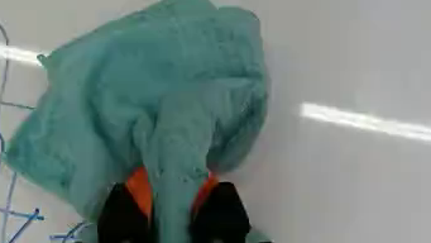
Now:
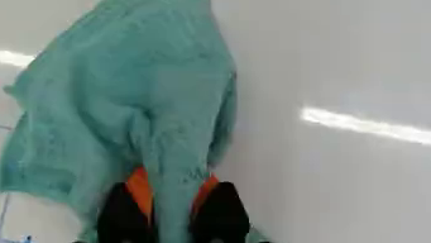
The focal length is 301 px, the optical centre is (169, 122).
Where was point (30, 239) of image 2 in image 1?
[38, 212]
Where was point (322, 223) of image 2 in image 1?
[323, 196]
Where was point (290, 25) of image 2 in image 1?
[292, 6]
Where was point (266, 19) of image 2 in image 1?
[268, 0]
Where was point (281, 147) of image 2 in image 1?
[283, 124]
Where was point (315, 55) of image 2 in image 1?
[316, 35]
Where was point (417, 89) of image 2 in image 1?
[417, 68]
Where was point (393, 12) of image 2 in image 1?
out of view
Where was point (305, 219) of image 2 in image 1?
[306, 193]
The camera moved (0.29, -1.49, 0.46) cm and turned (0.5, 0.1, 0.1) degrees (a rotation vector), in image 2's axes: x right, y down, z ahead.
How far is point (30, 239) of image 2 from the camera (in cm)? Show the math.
In image 1: (38, 212)
Lens distortion: small
Without the rotation = (38, 212) rotated by (-0.5, -0.1, -0.1) degrees = (37, 215)
Shift in y = 215 - 239 = -24 px
Pixels from centre = 215 - 122 = 93 px
Depth = (focal length × move down - pixels from centre × move ahead) / shift = (301 × (-1.49) - 93 × 0.46) / (-24) = (-448.49 - 42.78) / (-24) = -491.27 / (-24) = 20.5 cm
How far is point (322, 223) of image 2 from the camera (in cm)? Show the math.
In image 1: (323, 196)
Lens distortion: small
Without the rotation = (323, 196) rotated by (-0.5, -0.1, -0.1) degrees = (323, 198)
Shift in y = 198 - 223 = -25 px
Pixels from centre = 198 - 122 = 76 px
Depth = (focal length × move down - pixels from centre × move ahead) / shift = (301 × (-1.49) - 76 × 0.46) / (-25) = (-448.49 - 34.96) / (-25) = -483.45 / (-25) = 19.3 cm
